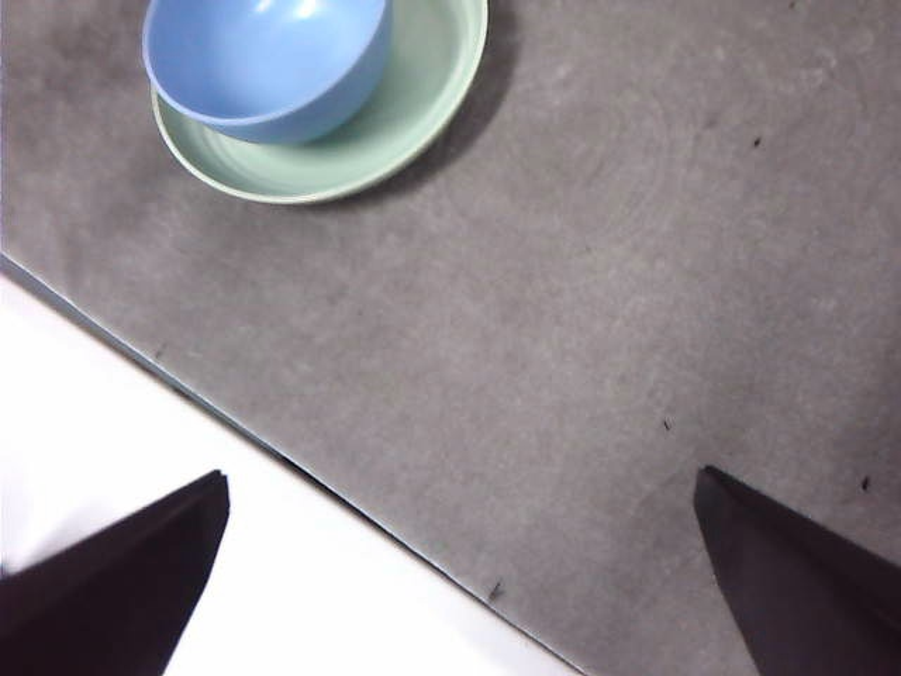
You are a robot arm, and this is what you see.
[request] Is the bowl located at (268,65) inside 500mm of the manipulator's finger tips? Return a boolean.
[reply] true
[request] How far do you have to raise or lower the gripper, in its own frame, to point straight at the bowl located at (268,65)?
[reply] up: 85mm
